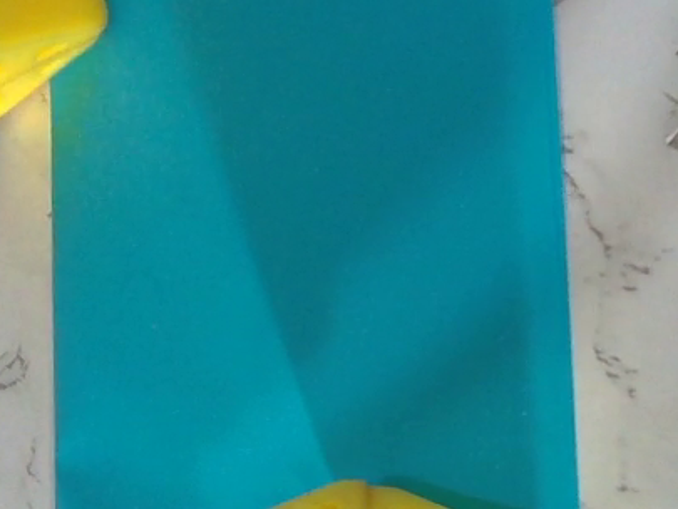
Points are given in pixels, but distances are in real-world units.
Operator: how far away is the spot at <392, 181> from the spot at <104, 25>
Robot: The 3D distance between the spot at <104, 25> and the spot at <392, 181> comes to 6.0cm.
Operator: If you stretched a string from the spot at <625, 339> straight to the spot at <534, 310>, how long would it be?
Robot: The distance of the spot at <625, 339> from the spot at <534, 310> is about 1.0cm.
Operator: Depth estimate for the spot at <104, 25>, please.
Robot: In camera coordinates, the spot at <104, 25> has a depth of 11.1cm.
Operator: the depth at the spot at <534, 310>?
Robot: Along the camera's viewing axis, the spot at <534, 310> is 7.4cm out.
